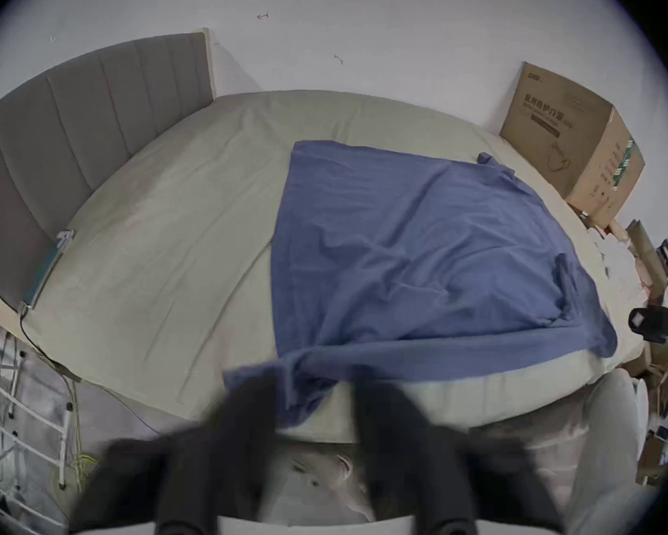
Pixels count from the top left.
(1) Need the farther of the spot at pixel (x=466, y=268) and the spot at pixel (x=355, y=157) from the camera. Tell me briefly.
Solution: Probably the spot at pixel (x=355, y=157).
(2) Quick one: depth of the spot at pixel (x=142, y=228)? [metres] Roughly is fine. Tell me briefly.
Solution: Looks like 0.25 m.
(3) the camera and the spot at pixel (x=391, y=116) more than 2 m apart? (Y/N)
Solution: N
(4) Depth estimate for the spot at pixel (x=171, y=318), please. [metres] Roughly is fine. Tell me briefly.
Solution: 0.18 m.
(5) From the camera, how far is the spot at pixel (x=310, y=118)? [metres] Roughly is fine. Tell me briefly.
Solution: Somewhere near 0.54 m.
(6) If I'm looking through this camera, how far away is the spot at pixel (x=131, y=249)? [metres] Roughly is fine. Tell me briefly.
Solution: About 0.22 m from the camera.
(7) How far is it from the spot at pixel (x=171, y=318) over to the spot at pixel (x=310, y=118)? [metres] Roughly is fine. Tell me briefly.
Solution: About 0.59 m, straight-line.
